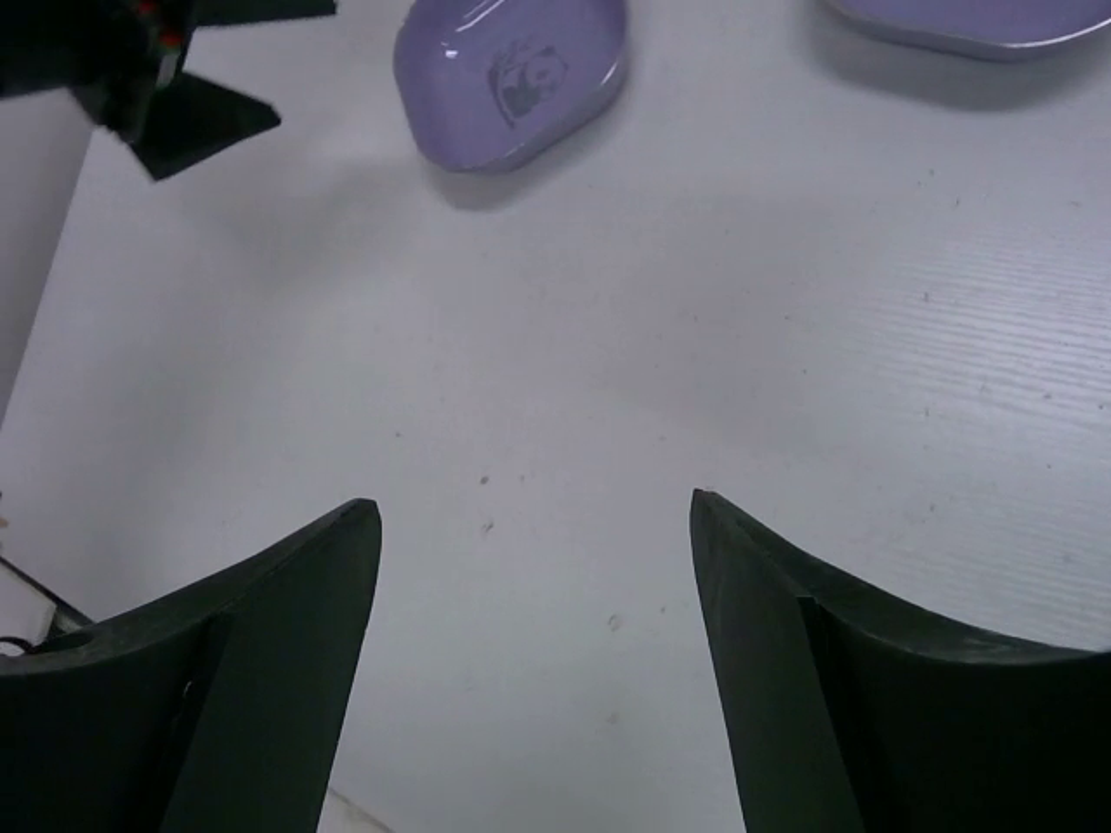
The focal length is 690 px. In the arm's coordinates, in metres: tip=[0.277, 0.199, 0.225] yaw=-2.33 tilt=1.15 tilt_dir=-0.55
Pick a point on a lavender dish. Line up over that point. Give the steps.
Lavender dish: pixel (993, 30)
Spot straight below the gripper: (737, 547)
Error right in the image ~ 0.135 m
Error up in the image ~ 0.221 m
Image right, in the arm's axes = (cos(yaw), sin(yaw)) = (cos(-2.33), sin(-2.33)) = (-0.688, -0.725)
Image up, in the arm's axes = (-sin(yaw), cos(yaw)) = (0.725, -0.688)
Move = error right * image right + error up * image up = 0.135 * (-0.688, -0.725) + 0.221 * (0.725, -0.688) = (0.067, -0.250) m
Target = tip + move = (0.277, 0.199) + (0.067, -0.250) = (0.344, -0.051) m
Distance to move = sqrt(0.067**2 + (-0.250)**2) = 0.259 m
Already lined up (within 0.02 m)? 0.259 >= 0.02, so no
